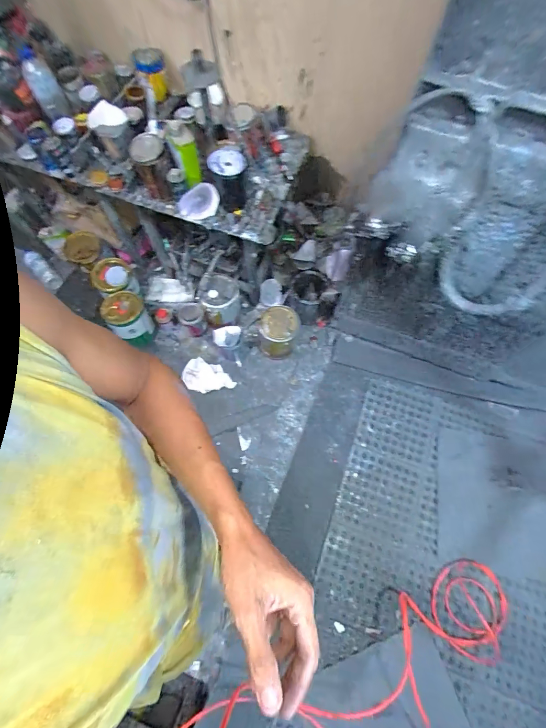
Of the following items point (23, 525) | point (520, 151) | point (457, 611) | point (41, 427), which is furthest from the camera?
point (457, 611)

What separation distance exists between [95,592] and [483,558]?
4.796 feet

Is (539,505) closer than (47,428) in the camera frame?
No

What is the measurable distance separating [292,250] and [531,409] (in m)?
1.16

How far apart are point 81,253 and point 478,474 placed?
179.5cm

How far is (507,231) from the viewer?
787mm

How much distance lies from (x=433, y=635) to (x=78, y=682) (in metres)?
1.37

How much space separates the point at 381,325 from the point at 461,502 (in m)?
0.74

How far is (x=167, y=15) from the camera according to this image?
90.7 cm

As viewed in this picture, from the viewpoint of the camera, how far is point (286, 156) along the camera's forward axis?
1130mm

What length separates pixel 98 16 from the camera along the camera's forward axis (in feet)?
3.32

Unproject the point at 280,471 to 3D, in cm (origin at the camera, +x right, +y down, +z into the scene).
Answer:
(3.2, 42.8, 137.4)

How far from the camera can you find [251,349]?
4.928 feet

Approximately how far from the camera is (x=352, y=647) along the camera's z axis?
1147mm

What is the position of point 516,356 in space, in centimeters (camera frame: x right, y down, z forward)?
(87.5, -2.7, 122.7)

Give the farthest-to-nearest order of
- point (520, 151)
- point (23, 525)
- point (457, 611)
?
1. point (457, 611)
2. point (520, 151)
3. point (23, 525)

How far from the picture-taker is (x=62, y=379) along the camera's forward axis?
0.25 meters

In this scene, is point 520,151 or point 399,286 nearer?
point 520,151

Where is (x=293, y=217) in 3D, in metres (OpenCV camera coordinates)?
(0.088, -0.612, 1.439)

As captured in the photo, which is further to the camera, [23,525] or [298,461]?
[298,461]

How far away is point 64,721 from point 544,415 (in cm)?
165.3

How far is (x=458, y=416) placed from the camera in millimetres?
1434

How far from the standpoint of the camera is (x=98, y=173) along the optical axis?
3.610ft
